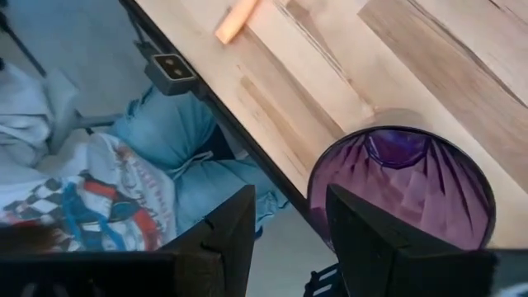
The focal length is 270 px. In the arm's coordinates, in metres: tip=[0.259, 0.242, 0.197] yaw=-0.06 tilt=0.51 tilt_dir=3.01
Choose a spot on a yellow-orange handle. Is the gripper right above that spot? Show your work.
Yellow-orange handle: pixel (239, 15)
Spot straight below the gripper: (374, 111)
Gap right in the picture: about -0.156 m
Gap up in the picture: about 0.100 m
Picture right, in the arm's axes = (cos(yaw), sin(yaw)) = (cos(-0.06), sin(-0.06)) = (0.998, -0.060)
Picture up, in the arm's axes = (-sin(yaw), cos(yaw)) = (0.060, 0.998)
Move = gap right * picture right + gap up * picture up = -0.156 * (0.998, -0.060) + 0.100 * (0.060, 0.998) = (-0.150, 0.109) m
Target = tip + move = (0.259, 0.242) + (-0.150, 0.109) = (0.109, 0.351) m
Length of the move = sqrt((-0.150)^2 + 0.109^2) = 0.185 m
Lined up (within 0.02 m)? 0.185 >= 0.02, so no
